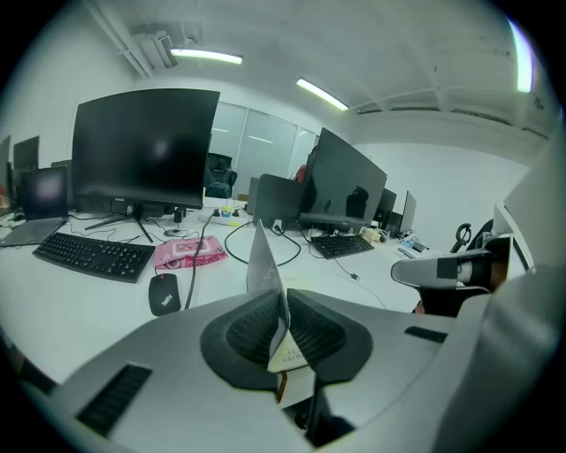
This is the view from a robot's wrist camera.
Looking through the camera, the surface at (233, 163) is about 274.3 cm away.
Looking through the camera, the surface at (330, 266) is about 44.4 cm away.
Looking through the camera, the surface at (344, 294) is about 32.0 cm away.
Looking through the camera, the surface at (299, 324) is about 8.9 cm away.
